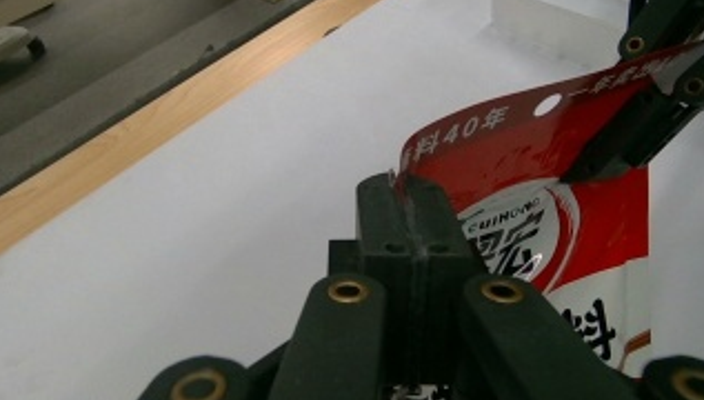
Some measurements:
how far away is pixel x=200, y=161 from the camera in this shot
Measure in centimetres.
40.1 centimetres or so.
Depth of pixel x=343, y=98 from the viewer (centimetres)?
I'd estimate 43.5 centimetres.
I'd like the distance from the camera to pixel x=576, y=5. Measure in centimetres.
Roughly 49.9 centimetres from the viewpoint.
pixel x=349, y=103 or pixel x=109, y=258 nearer to camera
It looks like pixel x=109, y=258 is nearer.
